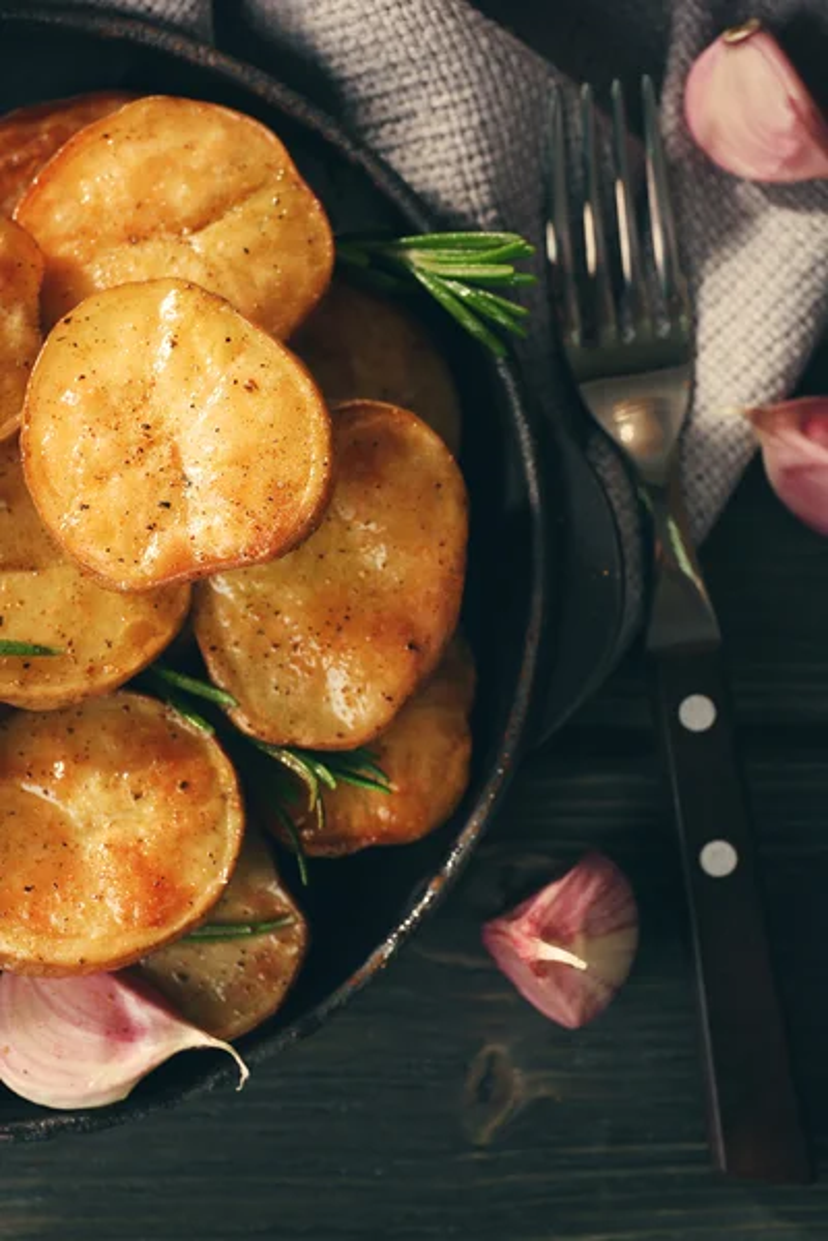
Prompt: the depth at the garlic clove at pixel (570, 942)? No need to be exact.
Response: 393 mm

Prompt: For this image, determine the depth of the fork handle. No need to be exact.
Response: 395 mm

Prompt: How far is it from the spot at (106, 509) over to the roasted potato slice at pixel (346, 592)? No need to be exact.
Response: 43 mm

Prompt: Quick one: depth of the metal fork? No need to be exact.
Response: 390 mm

